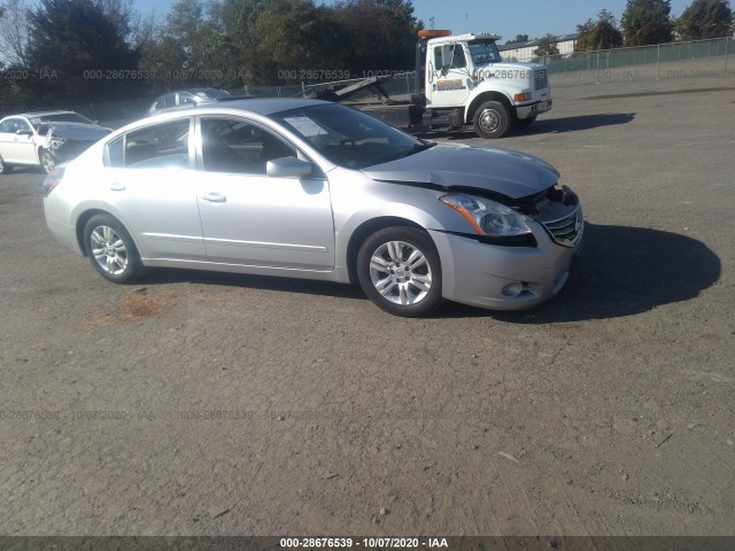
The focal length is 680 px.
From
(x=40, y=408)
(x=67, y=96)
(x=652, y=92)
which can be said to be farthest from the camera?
(x=67, y=96)

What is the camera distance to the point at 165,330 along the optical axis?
5.53m

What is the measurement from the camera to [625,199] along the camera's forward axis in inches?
329

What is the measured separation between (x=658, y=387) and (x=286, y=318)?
283 cm

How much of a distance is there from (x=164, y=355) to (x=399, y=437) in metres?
2.17

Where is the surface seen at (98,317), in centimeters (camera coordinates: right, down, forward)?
(-236, 37, 598)

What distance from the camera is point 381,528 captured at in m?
3.00

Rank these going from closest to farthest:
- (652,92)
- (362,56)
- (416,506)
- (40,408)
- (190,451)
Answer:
(416,506) < (190,451) < (40,408) < (652,92) < (362,56)

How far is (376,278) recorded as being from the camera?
522 cm

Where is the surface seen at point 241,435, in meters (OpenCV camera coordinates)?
(-0.71, 0.90, 3.83)

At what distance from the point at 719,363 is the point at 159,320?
4.21 metres

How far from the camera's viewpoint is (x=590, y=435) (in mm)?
3520

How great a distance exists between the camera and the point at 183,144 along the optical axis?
6.11 meters

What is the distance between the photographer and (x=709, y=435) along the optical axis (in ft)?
11.3

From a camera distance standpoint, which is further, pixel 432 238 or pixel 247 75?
pixel 247 75

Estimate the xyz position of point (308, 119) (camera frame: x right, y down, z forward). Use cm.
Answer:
(-51, -135, 593)

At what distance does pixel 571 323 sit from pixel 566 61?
43.6m

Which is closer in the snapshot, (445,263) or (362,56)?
(445,263)

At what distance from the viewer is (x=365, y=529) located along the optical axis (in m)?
3.00

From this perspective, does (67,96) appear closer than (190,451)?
No

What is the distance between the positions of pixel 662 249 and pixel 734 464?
11.1 ft

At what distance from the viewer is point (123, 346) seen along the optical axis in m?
5.27

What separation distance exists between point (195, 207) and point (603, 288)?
11.4ft
